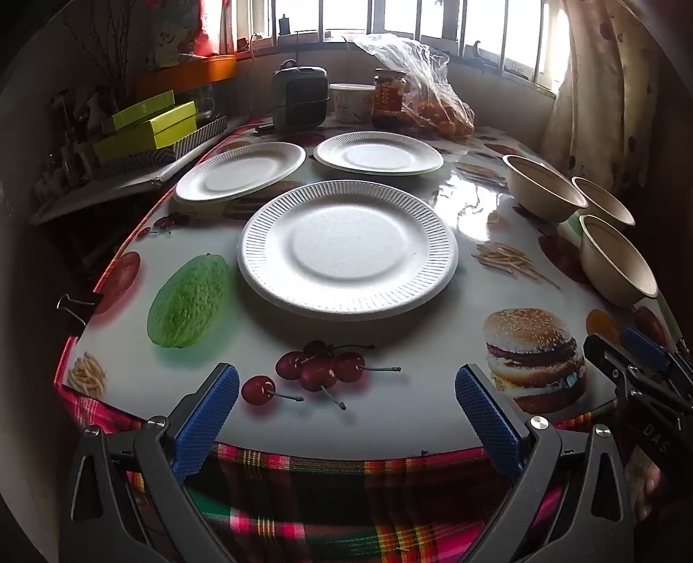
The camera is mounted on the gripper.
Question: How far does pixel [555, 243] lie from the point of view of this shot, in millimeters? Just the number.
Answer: 232

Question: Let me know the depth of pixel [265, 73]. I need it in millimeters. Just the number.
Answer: 571

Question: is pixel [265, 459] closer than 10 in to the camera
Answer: Yes

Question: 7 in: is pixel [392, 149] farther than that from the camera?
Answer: Yes

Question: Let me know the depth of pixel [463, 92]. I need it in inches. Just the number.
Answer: 22.6

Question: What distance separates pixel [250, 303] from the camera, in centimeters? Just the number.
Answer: 17.2

